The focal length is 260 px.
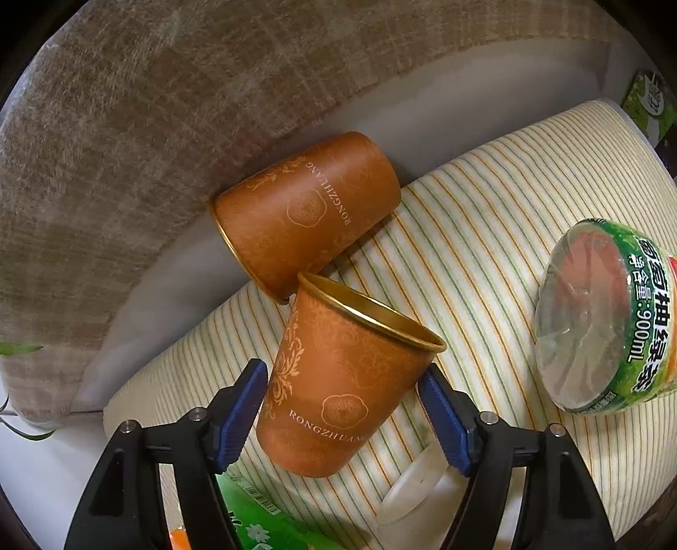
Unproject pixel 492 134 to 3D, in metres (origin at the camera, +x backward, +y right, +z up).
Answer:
(-0.152, 0.122, 0.126)

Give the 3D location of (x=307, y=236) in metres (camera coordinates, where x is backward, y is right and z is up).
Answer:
(-0.108, -0.014, 0.024)

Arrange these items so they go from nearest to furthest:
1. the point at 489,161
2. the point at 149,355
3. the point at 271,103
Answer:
1. the point at 271,103
2. the point at 489,161
3. the point at 149,355

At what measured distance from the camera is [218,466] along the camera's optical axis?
2.23 inches

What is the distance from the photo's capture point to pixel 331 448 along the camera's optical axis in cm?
9.8

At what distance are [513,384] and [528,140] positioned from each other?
0.168m

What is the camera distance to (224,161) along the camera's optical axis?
0.101m

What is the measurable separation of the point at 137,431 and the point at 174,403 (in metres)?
0.174

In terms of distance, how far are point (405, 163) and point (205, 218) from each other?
13.6cm

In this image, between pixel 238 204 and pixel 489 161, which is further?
pixel 489 161

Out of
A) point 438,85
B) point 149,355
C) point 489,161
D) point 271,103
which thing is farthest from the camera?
point 149,355

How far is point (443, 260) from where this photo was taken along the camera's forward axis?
137 millimetres

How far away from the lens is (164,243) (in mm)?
124

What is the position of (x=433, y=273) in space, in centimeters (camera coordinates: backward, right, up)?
(-13.8, 5.2, 1.1)

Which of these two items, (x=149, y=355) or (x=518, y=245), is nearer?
(x=518, y=245)

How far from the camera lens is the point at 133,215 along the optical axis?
94mm

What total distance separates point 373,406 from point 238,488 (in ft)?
0.460

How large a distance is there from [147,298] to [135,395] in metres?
0.163

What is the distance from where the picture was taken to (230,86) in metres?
0.069

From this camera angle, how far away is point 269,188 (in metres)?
0.101

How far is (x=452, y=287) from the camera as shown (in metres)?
0.133

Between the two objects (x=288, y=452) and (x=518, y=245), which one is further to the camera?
(x=518, y=245)

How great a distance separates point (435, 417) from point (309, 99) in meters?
0.143
